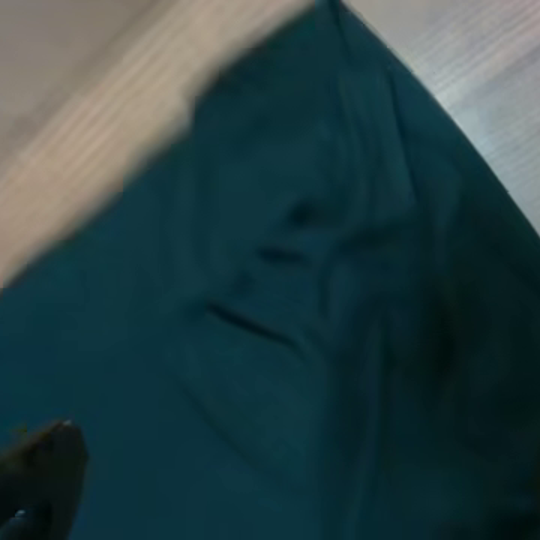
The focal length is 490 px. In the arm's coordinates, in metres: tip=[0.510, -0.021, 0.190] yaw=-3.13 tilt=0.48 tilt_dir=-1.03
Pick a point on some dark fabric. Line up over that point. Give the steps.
Dark fabric: at (312, 338)
Spot straight below the gripper: (396, 321)
Offset right in the picture ~ -0.050 m
Offset up in the picture ~ -0.012 m
Picture right, in the arm's axes = (cos(yaw), sin(yaw)) = (cos(-3.13), sin(-3.13)) = (-1.000, -0.012)
Picture up, in the arm's axes = (-sin(yaw), cos(yaw)) = (0.012, -1.000)
Move = offset right * picture right + offset up * picture up = -0.050 * (-1.000, -0.012) + (-0.012) * (0.012, -1.000) = (0.050, 0.013) m
New position = tip + move = (0.510, -0.021) + (0.050, 0.013) = (0.560, -0.008) m
Length of the move = sqrt(0.050**2 + 0.013**2) = 0.052 m
Already lined up (within 0.02 m)? 0.052 >= 0.02, so no
